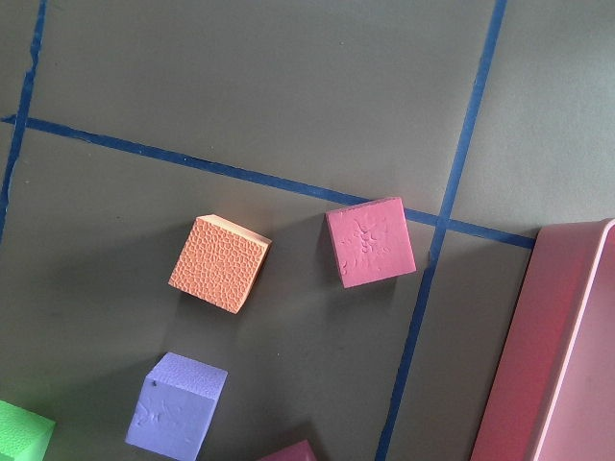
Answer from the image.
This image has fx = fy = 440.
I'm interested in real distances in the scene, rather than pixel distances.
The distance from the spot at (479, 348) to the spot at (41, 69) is 48 centimeters.
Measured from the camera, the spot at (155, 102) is 40 centimeters away.
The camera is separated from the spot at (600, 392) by 42 centimeters.
